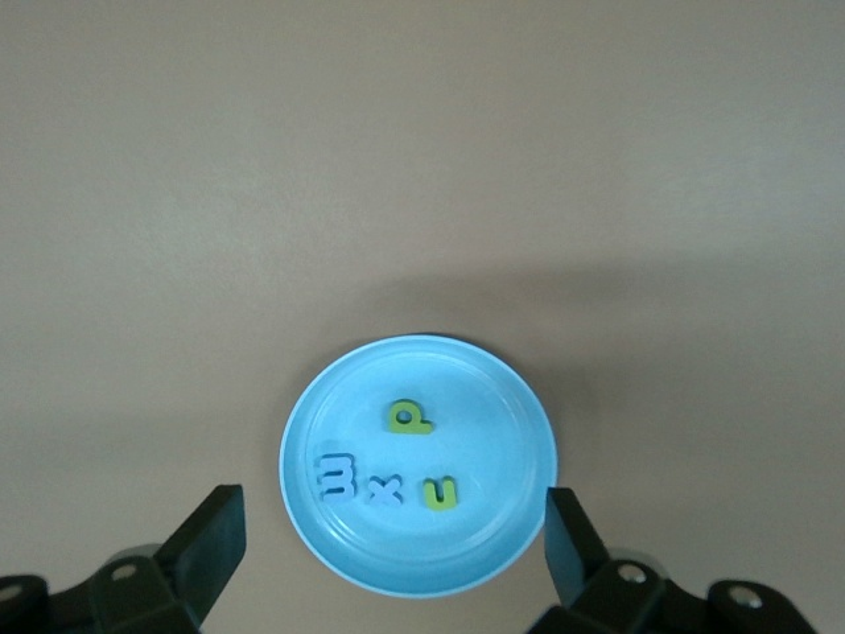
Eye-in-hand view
- The blue plate at column 417, row 458 — depth, in centimeters?
- 39.0 cm.
- Hey, is the hand aimed at the blue plate at column 417, row 458 to within about 2.8 cm?
- No.
